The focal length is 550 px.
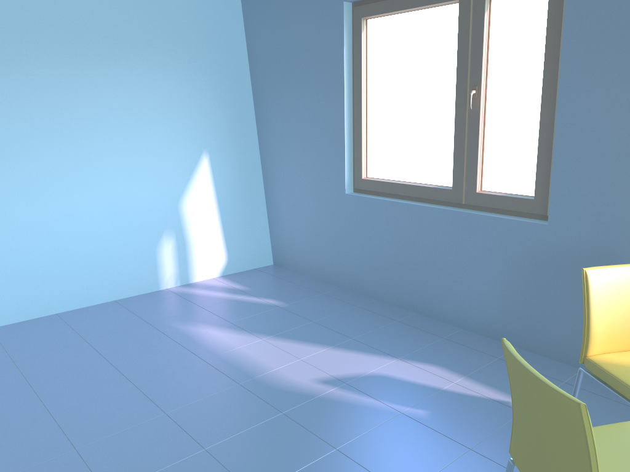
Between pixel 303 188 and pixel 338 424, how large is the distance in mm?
2221

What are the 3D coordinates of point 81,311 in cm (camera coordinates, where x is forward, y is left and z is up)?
(369, 158, -51)

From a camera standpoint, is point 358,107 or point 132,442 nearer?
point 132,442

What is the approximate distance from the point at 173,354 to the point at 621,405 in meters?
2.23

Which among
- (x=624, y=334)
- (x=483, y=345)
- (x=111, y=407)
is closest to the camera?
(x=624, y=334)

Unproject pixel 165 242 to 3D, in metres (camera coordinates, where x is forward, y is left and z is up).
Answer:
(4.06, 1.11, -0.05)

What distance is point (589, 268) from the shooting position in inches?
81.8

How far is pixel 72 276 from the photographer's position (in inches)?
146

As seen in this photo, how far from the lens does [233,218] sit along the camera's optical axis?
4426 millimetres

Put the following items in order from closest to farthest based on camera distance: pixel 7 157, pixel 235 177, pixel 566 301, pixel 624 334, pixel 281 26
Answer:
pixel 624 334, pixel 566 301, pixel 7 157, pixel 281 26, pixel 235 177

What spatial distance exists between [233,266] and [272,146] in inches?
40.3

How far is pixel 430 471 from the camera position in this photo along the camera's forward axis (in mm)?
2015

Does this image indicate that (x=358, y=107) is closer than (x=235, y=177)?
Yes

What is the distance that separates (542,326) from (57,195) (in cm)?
305

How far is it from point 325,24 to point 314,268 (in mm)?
1789

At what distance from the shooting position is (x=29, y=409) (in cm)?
250

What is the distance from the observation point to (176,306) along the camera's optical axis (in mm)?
3745

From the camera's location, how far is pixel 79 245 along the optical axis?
3691 millimetres

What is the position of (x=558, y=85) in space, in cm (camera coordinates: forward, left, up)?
(259, -116, 72)

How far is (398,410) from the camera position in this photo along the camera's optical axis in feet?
7.93

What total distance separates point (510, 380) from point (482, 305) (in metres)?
1.69

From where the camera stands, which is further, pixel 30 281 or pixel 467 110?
pixel 30 281

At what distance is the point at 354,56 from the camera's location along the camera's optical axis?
3634 millimetres
